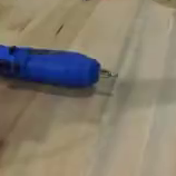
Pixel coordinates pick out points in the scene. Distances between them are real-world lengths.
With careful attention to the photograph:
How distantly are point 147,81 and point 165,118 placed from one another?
8.6 cm

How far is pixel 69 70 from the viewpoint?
51.3 centimetres

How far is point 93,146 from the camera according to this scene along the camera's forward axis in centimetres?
44.1

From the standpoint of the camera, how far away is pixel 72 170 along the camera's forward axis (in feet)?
1.33

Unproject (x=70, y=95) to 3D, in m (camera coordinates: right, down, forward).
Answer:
(-0.023, 0.009, 0.524)

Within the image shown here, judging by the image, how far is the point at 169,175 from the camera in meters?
0.42

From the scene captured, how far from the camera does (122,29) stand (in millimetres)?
723

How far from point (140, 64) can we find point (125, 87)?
0.08m

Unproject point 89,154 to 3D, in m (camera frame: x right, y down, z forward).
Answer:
(0.001, 0.070, 0.430)

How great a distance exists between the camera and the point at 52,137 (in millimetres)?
446

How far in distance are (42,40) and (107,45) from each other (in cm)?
10.3

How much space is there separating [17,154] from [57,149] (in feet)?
0.14

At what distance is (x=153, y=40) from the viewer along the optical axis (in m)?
0.69

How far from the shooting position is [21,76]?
0.53m

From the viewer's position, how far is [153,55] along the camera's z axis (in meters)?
0.65

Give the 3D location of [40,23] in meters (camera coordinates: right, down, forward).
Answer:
(-0.084, -0.113, 0.716)
